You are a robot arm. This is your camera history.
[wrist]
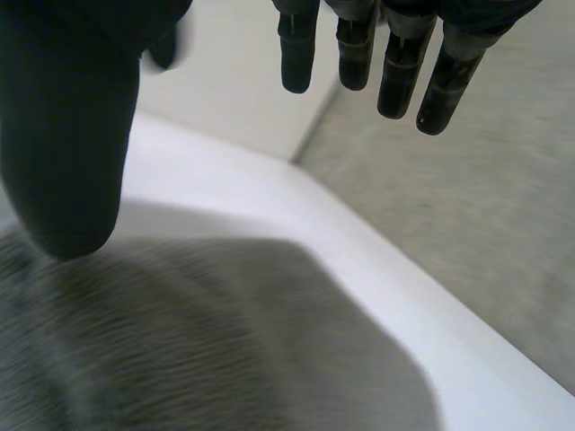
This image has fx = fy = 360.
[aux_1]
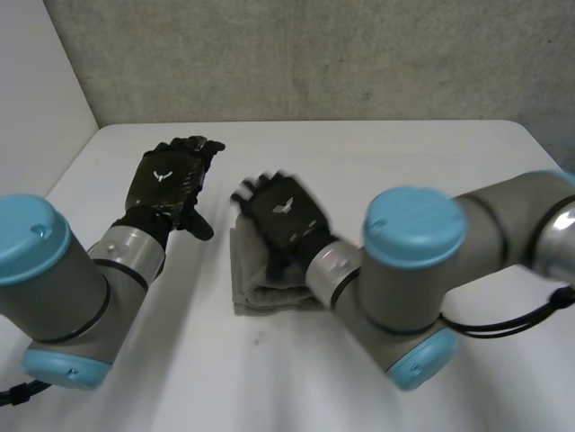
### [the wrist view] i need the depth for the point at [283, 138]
85.3 cm

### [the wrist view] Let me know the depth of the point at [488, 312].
57.5 cm

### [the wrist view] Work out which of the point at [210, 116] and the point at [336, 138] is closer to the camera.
The point at [210, 116]

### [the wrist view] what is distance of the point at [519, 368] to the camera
48.5 cm

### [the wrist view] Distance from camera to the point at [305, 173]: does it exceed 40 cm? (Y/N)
Y

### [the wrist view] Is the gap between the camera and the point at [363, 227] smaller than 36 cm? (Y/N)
N

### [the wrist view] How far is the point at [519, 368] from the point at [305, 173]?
57.8 cm

